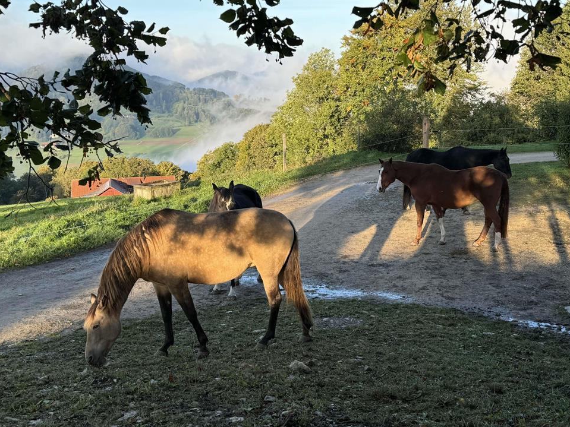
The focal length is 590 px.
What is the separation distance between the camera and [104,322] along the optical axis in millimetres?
5668

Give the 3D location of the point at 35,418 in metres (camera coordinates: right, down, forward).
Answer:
(-1.91, 1.57, 4.60)

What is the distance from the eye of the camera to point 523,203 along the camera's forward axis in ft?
47.9

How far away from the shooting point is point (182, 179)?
49439mm

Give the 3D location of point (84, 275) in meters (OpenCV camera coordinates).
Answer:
(-3.80, 1.17, 11.30)

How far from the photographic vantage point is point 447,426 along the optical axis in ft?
13.1

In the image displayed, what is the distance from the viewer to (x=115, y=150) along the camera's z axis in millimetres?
3414

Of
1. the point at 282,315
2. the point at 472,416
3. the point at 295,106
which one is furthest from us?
the point at 295,106

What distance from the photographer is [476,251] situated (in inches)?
430

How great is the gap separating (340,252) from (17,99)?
8.99 metres

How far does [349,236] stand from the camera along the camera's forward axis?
1273 centimetres

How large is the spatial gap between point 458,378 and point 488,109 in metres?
28.5

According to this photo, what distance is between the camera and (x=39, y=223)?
17726 mm

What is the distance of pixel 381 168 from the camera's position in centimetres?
1242

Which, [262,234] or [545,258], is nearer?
[262,234]

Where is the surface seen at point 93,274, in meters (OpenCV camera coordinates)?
(-3.64, 1.15, 11.32)

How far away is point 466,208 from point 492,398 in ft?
33.8

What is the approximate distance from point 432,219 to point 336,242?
107 inches

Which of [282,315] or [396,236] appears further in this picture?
[396,236]

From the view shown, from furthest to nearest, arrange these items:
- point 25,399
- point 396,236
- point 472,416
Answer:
point 396,236, point 25,399, point 472,416

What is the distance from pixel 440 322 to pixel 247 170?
42.4m

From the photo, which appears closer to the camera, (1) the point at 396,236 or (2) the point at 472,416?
(2) the point at 472,416

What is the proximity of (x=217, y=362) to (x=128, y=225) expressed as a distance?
10660 millimetres
